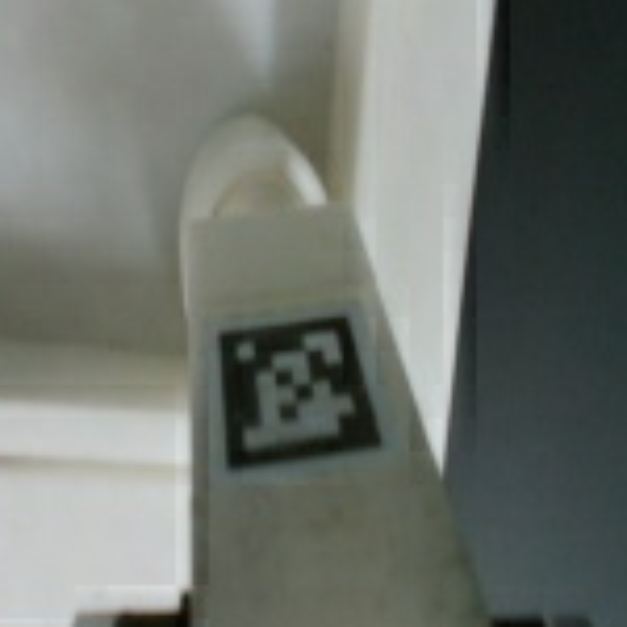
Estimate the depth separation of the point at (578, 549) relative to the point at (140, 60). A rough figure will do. 0.05 m
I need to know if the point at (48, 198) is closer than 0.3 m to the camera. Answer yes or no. yes
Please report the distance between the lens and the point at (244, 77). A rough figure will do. 0.16 m
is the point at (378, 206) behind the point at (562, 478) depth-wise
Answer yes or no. no
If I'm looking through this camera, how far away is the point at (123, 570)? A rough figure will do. 0.14 m
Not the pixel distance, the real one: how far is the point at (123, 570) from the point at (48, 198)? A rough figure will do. 0.05 m
